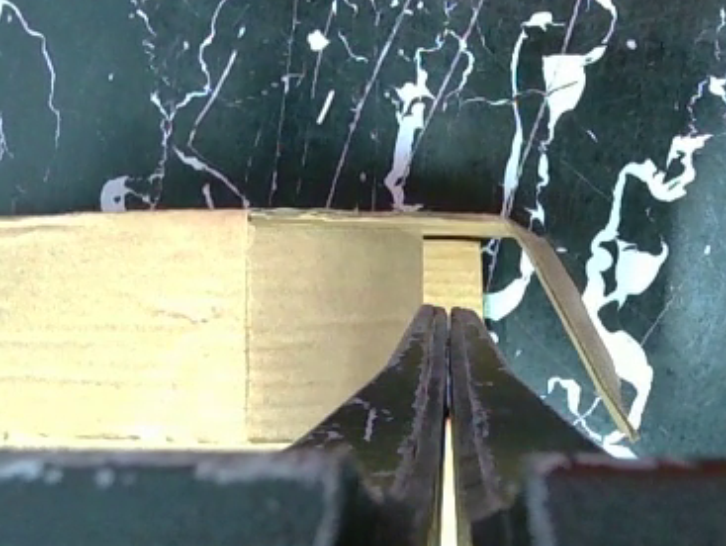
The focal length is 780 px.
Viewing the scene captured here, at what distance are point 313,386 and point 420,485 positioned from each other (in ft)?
0.321

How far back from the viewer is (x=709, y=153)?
0.220 meters

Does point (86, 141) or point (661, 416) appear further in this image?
point (86, 141)

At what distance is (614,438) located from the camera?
0.240 metres

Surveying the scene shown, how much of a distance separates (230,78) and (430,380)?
182 millimetres

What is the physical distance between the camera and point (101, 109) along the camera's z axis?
10.89 inches

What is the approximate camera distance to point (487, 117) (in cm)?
23.8

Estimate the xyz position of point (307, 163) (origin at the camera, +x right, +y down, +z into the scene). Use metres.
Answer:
(-0.018, -0.036, 0.257)

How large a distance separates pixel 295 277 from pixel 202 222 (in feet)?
0.076

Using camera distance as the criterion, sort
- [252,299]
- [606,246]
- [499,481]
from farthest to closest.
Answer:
[606,246] > [252,299] > [499,481]

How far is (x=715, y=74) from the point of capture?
21.6 centimetres

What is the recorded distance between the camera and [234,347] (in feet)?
0.549

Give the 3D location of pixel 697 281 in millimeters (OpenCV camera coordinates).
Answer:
(102, 3, 226)

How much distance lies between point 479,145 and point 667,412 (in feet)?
0.335

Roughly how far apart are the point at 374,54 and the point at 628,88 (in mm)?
80

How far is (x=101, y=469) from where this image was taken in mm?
36

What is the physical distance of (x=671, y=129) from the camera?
222 millimetres

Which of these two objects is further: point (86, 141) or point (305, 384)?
point (86, 141)

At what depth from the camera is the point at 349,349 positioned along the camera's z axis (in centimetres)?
17.3

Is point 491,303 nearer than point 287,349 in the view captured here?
No

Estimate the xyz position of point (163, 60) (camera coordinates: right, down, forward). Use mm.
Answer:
(-67, -72, 267)

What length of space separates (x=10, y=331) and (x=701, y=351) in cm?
18.8

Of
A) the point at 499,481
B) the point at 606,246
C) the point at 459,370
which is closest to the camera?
the point at 499,481
